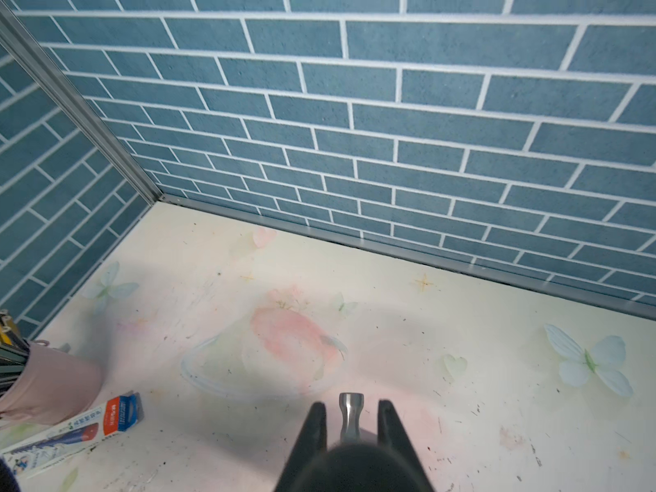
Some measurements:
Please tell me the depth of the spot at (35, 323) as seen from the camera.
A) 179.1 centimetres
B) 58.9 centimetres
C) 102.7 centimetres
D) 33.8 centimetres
B
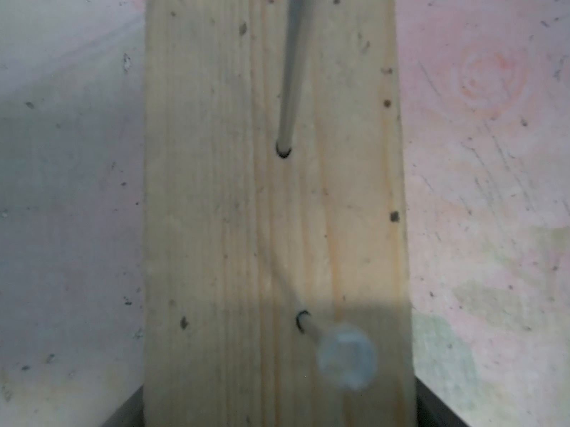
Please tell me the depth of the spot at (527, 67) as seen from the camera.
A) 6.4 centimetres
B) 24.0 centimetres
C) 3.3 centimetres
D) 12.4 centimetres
D
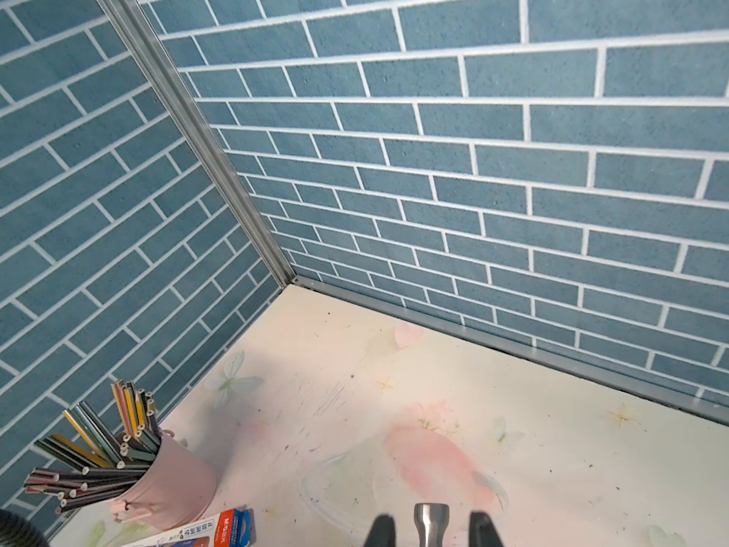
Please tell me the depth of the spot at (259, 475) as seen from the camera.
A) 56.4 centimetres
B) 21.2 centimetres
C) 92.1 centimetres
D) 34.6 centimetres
A
